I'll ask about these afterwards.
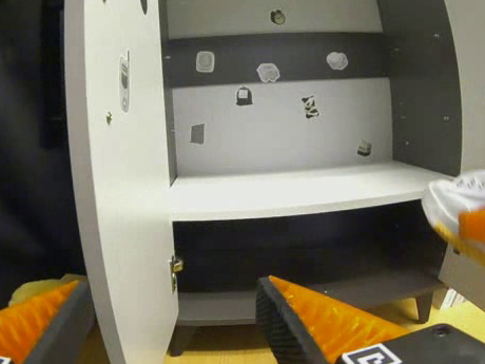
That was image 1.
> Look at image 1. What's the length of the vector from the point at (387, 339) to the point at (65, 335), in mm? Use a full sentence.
The actual distance between the point at (387, 339) and the point at (65, 335) is close to 116 mm.
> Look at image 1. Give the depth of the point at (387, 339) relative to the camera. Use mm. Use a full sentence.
From the lens, the point at (387, 339) is about 99 mm away.
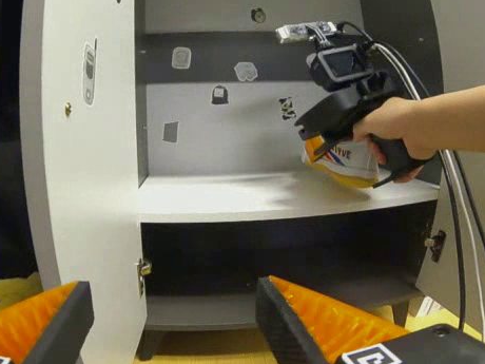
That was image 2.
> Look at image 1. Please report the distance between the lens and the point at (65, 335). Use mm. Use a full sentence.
The point at (65, 335) has a depth from the camera of 105 mm.
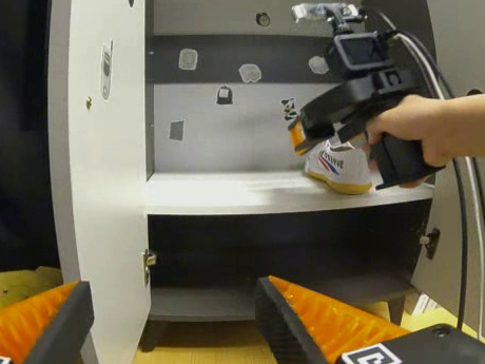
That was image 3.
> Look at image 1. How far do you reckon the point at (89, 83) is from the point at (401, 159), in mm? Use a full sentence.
The distance of the point at (89, 83) from the point at (401, 159) is about 687 mm.
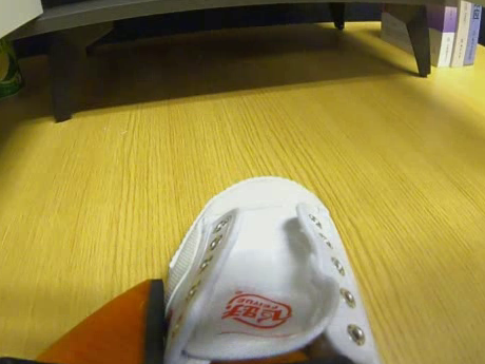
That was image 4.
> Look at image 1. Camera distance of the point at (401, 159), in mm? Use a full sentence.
The distance from the camera to the point at (401, 159) is 700 mm.
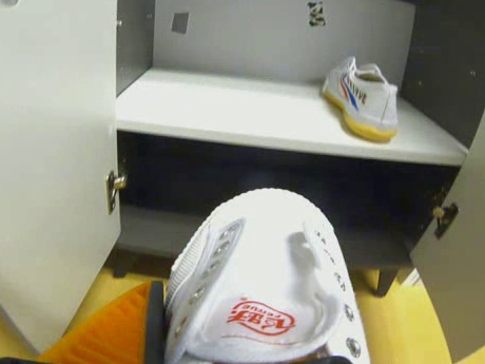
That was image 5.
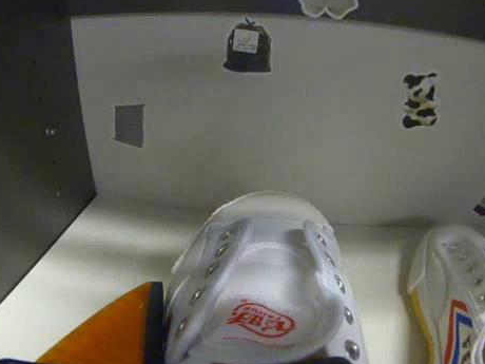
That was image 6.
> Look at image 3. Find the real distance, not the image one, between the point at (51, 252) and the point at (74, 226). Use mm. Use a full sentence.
The point at (74, 226) lies at a distance from the point at (51, 252) of about 804 mm.
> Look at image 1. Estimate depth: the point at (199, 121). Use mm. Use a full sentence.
In camera coordinates, the point at (199, 121) has a depth of 709 mm.
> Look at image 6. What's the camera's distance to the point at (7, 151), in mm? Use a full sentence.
The distance between the lens and the point at (7, 151) is 192 mm.
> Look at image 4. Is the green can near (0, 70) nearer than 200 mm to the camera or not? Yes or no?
no
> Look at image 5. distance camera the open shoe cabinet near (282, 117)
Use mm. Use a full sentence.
The estimated depth of the open shoe cabinet near (282, 117) from the camera is 439 mm.
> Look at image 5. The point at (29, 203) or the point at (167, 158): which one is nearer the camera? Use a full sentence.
Depth-wise, of the point at (29, 203) and the point at (167, 158), the nearer is the point at (29, 203).
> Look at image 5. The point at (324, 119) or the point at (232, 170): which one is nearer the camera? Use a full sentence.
Between the point at (324, 119) and the point at (232, 170), the one closer to the camera is the point at (324, 119).
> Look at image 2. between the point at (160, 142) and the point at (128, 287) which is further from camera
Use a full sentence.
Comparing how far the point at (160, 142) and the point at (128, 287) are from the camera, the farther is the point at (160, 142).
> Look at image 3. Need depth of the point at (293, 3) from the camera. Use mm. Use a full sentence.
The image puts the point at (293, 3) at a depth of 664 mm.
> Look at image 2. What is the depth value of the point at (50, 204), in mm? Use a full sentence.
The point at (50, 204) sits 165 mm from the camera.
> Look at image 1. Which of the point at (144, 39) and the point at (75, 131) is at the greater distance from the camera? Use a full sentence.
Out of the point at (144, 39) and the point at (75, 131), the one further from the camera is the point at (144, 39).
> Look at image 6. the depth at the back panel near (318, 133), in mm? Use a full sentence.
Along the camera's viewing axis, the back panel near (318, 133) is 279 mm out.
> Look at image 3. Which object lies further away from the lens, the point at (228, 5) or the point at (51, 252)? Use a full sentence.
Comparing the point at (228, 5) with the point at (51, 252), the object at greater depth is the point at (51, 252).
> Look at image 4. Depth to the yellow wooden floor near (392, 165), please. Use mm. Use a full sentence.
Relative to the camera, the yellow wooden floor near (392, 165) sits at a depth of 271 mm.
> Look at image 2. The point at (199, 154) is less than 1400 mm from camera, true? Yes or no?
yes
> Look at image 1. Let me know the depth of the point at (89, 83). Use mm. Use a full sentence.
The distance from the camera to the point at (89, 83) is 183 mm.
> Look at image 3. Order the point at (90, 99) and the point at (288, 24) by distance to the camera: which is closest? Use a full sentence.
Comparing how far the point at (90, 99) and the point at (288, 24) are from the camera, the nearer is the point at (90, 99).
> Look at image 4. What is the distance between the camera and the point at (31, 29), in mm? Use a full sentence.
Seen from the camera, the point at (31, 29) lies at a depth of 236 mm.
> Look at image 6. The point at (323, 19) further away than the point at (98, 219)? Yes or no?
no
